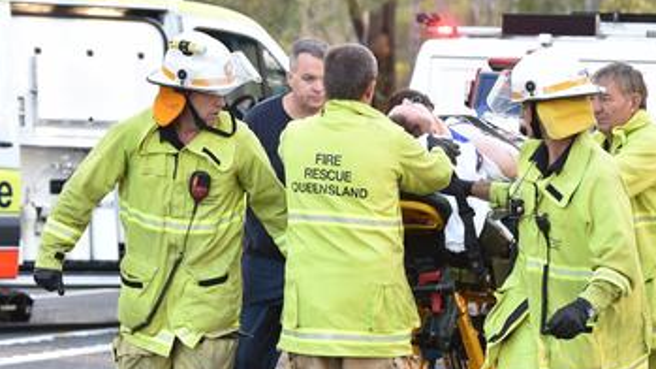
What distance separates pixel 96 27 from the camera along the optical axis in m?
29.8

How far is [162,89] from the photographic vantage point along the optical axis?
15.3 metres

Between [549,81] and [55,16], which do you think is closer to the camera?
[549,81]

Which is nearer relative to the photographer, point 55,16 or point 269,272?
point 269,272

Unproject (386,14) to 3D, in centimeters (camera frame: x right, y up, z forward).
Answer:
(92, 269, 6599)

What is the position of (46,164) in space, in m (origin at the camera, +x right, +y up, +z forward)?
(-1.99, 0.14, 29.51)

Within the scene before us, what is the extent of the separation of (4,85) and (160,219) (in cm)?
1372

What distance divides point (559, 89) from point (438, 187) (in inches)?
24.6

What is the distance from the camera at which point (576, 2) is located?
66542 millimetres

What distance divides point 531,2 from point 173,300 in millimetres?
52468

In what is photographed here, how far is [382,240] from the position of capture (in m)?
14.9

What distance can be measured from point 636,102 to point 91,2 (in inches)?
534

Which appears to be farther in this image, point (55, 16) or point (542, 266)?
point (55, 16)

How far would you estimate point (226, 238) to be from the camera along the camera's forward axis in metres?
15.3

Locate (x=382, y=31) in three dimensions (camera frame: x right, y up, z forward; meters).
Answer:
(0.88, 2.46, 67.08)

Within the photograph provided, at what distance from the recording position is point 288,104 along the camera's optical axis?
16.8 meters

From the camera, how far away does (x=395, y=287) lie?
14.9 metres

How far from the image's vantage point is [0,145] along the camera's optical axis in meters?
28.7

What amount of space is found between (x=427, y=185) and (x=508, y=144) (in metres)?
2.09

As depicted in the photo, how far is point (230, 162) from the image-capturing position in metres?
15.3

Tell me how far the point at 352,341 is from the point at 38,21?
15.1 meters
